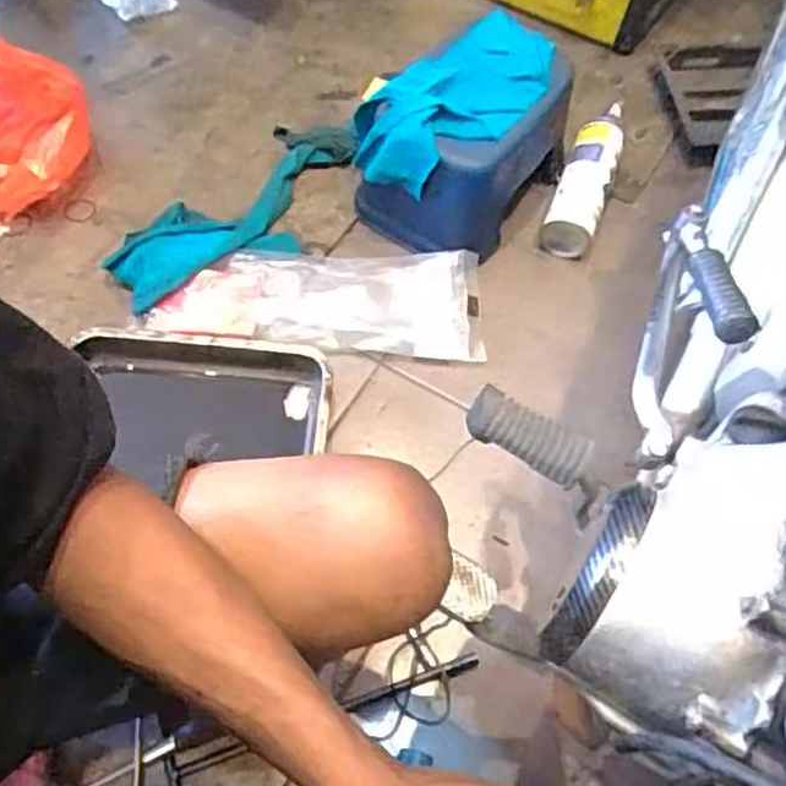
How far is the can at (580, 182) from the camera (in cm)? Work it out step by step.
Endpoints: (617, 102), (558, 258)
Actual size ≈ 23.0 cm
Size in the image = √((617 - 558)² + (258 - 102)²) = 167 px
Focal length ≈ 760 px
Distance = focal length · actual size / size in the image = 760 · 23.0 / 167 = 104.7 cm
